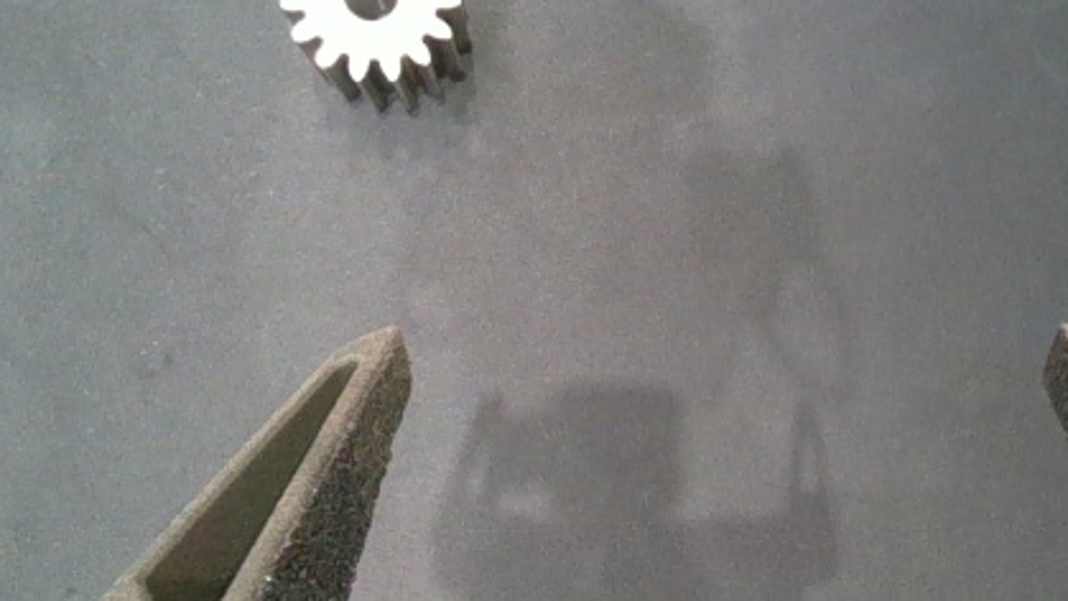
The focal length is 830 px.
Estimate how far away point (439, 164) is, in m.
0.267
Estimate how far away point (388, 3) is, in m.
0.250
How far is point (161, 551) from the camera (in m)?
0.083
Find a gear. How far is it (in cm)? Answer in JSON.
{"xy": [370, 3], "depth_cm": 24.8}
